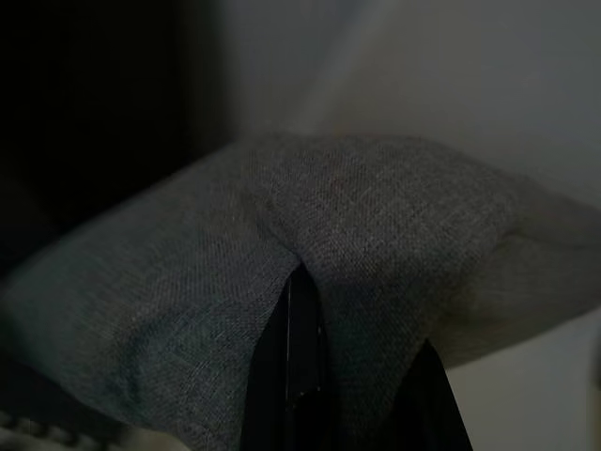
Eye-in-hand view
Operator: Not the pixel distance, the real one: how far is the surface at <180, 360> from the surface at <454, 273>? Answer in a sentence.
Robot: The distance of the surface at <180, 360> from the surface at <454, 273> is about 7.1 cm.
Operator: Not the pixel distance, the real one: how far is the surface at <356, 429> from the surface at <117, 339>? Answer in a sentence.
Robot: The distance of the surface at <356, 429> from the surface at <117, 339> is about 7.4 cm.
Operator: Not the pixel distance, the real one: how far is the surface at <407, 375> from the surface at <232, 239>? Answer in a sentence.
Robot: The distance of the surface at <407, 375> from the surface at <232, 239> is about 7.0 cm.
Operator: Would the surface at <297, 392> be more than 4 cm from the camera in this shot? (Y/N)
Robot: Y
Operator: Is the camera more than 7 cm away from the surface at <117, 339>? (Y/N)
Robot: Y
Operator: Is it the surface at <356, 429> or the surface at <232, 239> that's closer to the camera? Answer in a sentence.
Robot: When the surface at <356, 429> and the surface at <232, 239> are compared by distance to the camera, the closer is the surface at <356, 429>.
Operator: The surface at <454, 273> further away than the surface at <180, 360>? (Y/N)
Robot: N
